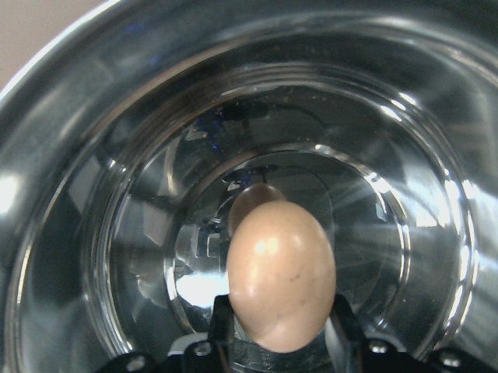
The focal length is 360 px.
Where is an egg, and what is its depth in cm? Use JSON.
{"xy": [281, 263], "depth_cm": 13.0}
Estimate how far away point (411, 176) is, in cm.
20.0
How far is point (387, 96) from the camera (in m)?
0.166
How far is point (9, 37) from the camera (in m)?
0.205
